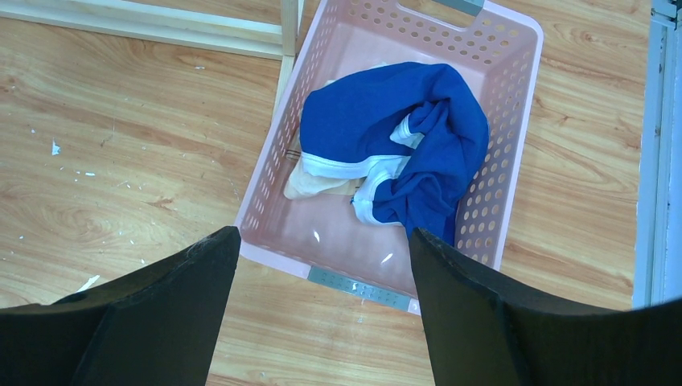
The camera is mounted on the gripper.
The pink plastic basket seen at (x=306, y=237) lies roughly 196 millimetres from the fingertips.
